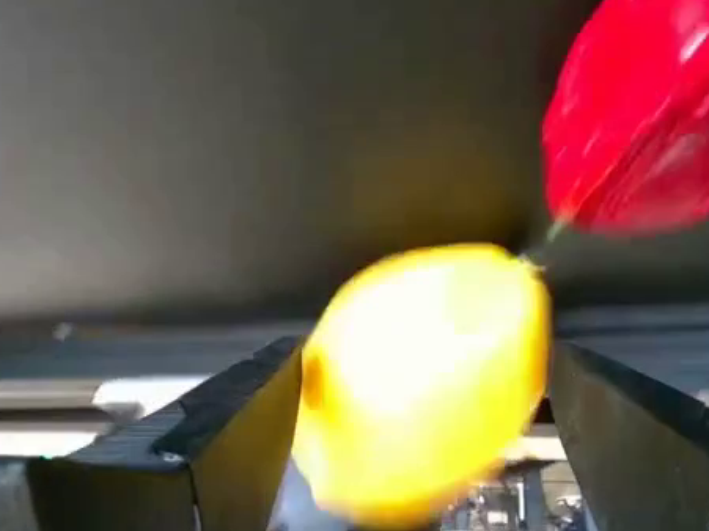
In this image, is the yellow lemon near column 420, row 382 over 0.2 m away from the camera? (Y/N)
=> N
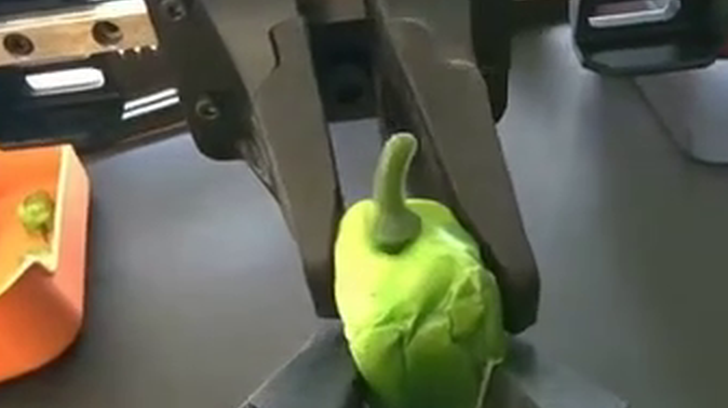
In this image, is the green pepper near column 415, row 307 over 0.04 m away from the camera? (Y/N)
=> Y
